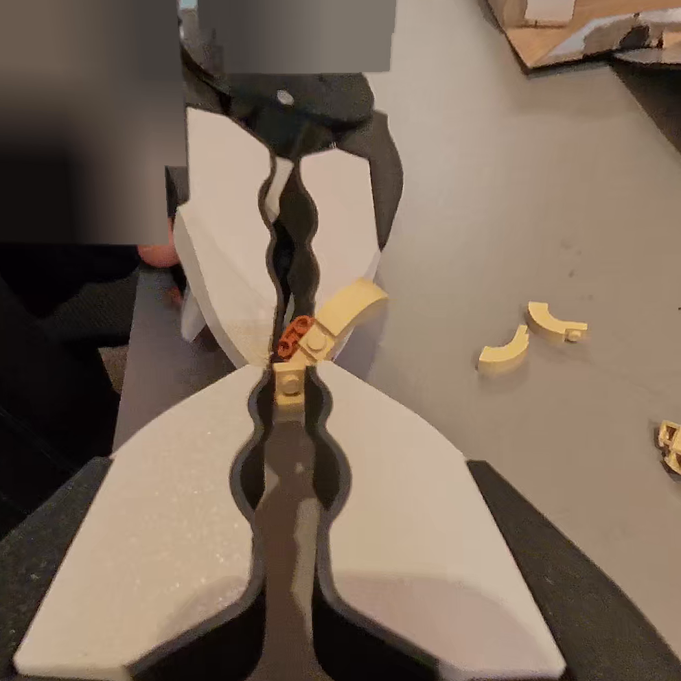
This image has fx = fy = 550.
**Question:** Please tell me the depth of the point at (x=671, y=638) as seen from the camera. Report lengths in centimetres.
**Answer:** Around 17.1 centimetres

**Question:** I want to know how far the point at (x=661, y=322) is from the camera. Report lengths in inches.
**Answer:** Around 9.8 inches

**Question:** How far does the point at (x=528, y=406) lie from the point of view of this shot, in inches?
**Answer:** Around 9.2 inches

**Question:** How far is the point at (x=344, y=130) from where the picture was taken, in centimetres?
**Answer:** Around 21.1 centimetres

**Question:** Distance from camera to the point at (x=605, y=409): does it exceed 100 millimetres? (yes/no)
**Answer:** Yes

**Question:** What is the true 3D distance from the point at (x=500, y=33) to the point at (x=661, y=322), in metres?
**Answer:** Around 0.275 metres

